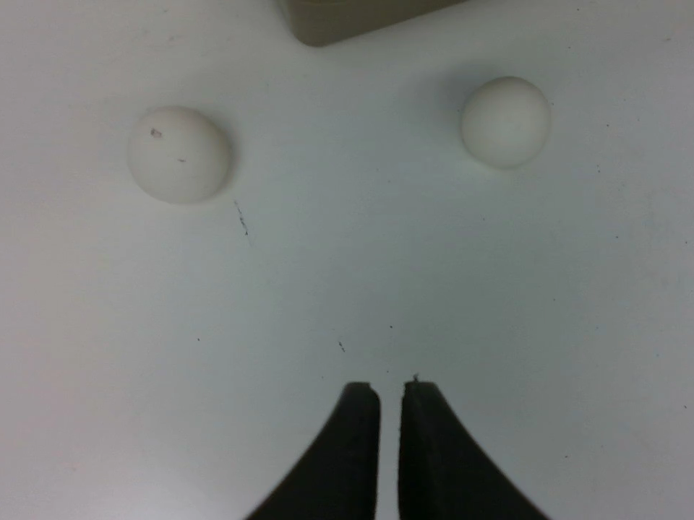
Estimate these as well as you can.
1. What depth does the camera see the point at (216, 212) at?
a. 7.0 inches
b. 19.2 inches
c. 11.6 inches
c
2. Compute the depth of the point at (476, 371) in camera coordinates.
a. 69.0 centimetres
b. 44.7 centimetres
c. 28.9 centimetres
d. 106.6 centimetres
c
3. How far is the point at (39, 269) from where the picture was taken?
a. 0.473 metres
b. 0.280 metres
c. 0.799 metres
b
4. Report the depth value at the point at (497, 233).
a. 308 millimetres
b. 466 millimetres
a
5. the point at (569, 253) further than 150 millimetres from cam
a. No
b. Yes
b
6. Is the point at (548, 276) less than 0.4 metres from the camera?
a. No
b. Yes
b
